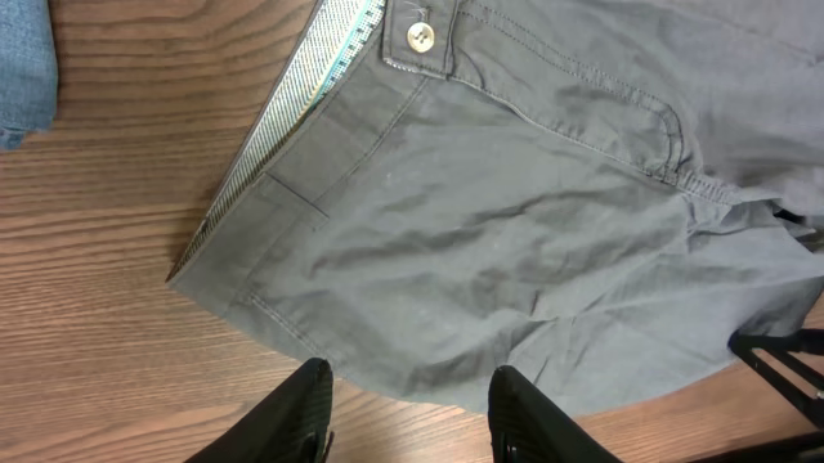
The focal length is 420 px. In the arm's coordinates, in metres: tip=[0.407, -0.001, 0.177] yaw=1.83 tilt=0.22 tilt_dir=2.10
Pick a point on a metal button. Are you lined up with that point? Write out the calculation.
Metal button: at (419, 34)
Going straight down, the gripper lands at: (350, 174)
Error right in the image ~ 0.042 m
Error up in the image ~ 0.080 m
Image right, in the arm's axes = (cos(yaw), sin(yaw)) = (cos(1.83), sin(1.83)) = (-0.256, 0.967)
Image up, in the arm's axes = (-sin(yaw), cos(yaw)) = (-0.967, -0.256)
Move = error right * image right + error up * image up = 0.042 * (-0.256, 0.967) + 0.080 * (-0.967, -0.256) = (-0.088, 0.020) m
Target = tip + move = (0.407, -0.001) + (-0.088, 0.020) = (0.319, 0.019) m
Length of the move = sqrt((-0.088)**2 + 0.020**2) = 0.090 m
Lined up (within 0.02 m)? 0.090 >= 0.02, so no
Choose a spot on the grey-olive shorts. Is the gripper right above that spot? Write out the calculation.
Grey-olive shorts: at (507, 210)
Going straight down, the gripper lands at: (350, 174)
Error right in the image ~ 0.110 m
Error up in the image ~ -0.031 m
Image right, in the arm's axes = (cos(yaw), sin(yaw)) = (cos(1.83), sin(1.83)) = (-0.256, 0.967)
Image up, in the arm's axes = (-sin(yaw), cos(yaw)) = (-0.967, -0.256)
Move = error right * image right + error up * image up = 0.110 * (-0.256, 0.967) + (-0.031) * (-0.967, -0.256) = (0.002, 0.114) m
Target = tip + move = (0.407, -0.001) + (0.002, 0.114) = (0.409, 0.113) m
Length of the move = sqrt(0.002**2 + 0.114**2) = 0.114 m
Lined up (within 0.02 m)? 0.114 >= 0.02, so no
